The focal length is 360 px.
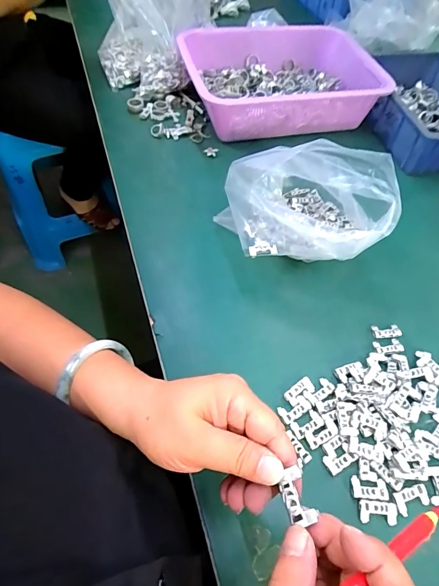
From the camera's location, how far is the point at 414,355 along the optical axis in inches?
14.51

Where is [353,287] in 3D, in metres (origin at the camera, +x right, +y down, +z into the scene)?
(0.159, -0.006, 0.417)

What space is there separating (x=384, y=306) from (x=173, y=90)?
47.8 centimetres

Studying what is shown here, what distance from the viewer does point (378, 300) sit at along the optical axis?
16.18 inches

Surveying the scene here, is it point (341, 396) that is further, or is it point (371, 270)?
point (371, 270)

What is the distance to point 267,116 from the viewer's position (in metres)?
0.531

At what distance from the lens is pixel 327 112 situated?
1.807 ft

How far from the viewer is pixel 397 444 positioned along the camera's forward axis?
310 mm

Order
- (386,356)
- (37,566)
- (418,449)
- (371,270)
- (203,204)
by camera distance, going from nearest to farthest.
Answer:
(37,566), (418,449), (386,356), (371,270), (203,204)

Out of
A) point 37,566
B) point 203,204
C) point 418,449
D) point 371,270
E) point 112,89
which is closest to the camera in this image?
point 37,566

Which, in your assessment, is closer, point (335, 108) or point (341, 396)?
point (341, 396)

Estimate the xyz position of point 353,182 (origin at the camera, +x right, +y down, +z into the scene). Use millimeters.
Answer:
(145, -118, 381)

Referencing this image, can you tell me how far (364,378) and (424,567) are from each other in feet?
0.497

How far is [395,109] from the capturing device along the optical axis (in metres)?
0.547

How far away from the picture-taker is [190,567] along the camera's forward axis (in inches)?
10.54

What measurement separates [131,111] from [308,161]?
319 mm

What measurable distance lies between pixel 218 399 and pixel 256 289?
8.19 inches

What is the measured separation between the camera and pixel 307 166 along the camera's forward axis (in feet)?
1.400

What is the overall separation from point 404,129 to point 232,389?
1.695 feet

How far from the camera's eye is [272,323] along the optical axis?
386 mm

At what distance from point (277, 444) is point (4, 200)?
60.74 inches

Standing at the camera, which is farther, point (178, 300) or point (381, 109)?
point (381, 109)

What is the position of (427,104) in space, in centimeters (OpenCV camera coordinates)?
(35.8, -32.2, 60.5)
